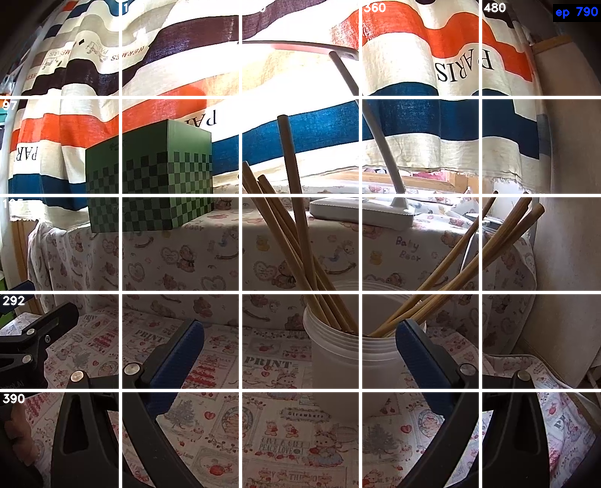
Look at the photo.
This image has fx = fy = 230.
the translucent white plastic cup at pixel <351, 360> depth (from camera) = 134 mm
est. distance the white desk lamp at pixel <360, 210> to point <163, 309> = 313 mm
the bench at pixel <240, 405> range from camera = 177 mm
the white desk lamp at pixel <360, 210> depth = 253 mm
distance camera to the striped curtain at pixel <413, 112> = 202 mm
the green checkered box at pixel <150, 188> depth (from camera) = 224 mm
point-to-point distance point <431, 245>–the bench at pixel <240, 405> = 276 mm
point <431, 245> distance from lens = 251 mm
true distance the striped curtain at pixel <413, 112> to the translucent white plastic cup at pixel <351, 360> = 256 mm
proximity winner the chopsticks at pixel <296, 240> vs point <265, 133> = the chopsticks at pixel <296, 240>
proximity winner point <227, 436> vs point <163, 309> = point <227, 436>
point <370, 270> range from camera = 268 mm
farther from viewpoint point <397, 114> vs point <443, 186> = point <443, 186>
